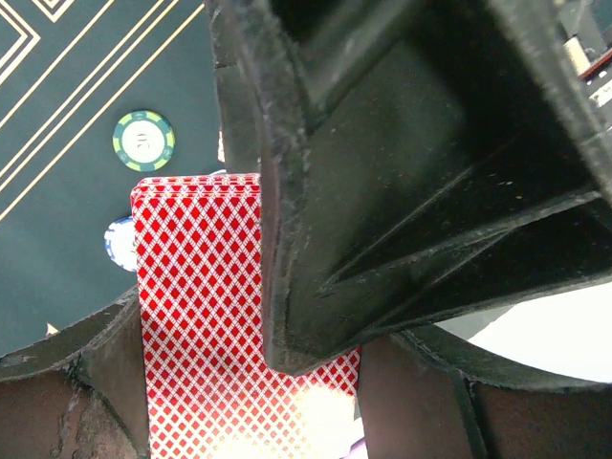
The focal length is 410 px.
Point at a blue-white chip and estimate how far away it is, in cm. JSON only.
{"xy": [119, 236], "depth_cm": 29.2}
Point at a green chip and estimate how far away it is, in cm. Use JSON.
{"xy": [143, 141], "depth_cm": 27.7}
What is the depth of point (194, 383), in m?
0.116
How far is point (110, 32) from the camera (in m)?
0.261
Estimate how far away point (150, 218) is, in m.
0.102
